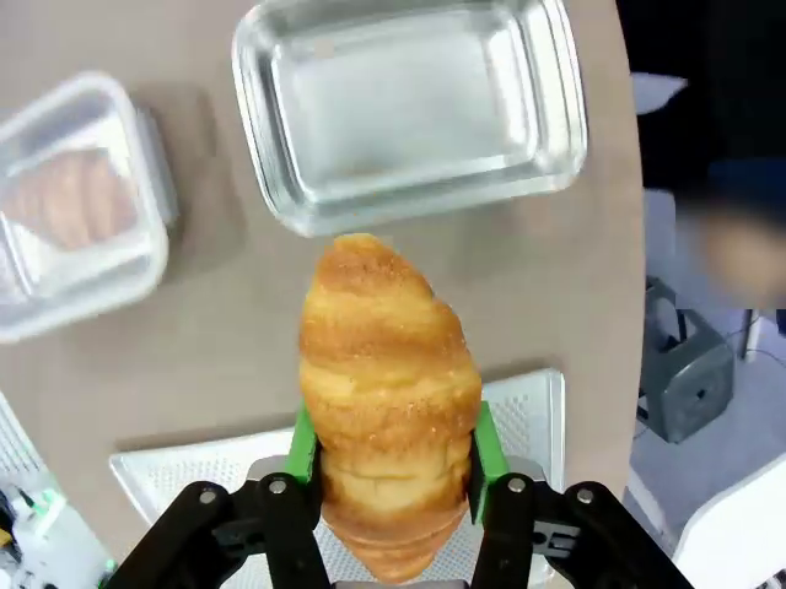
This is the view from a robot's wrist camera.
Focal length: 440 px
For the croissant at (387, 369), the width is 4.7 cm.
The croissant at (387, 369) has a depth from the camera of 11.0 cm.
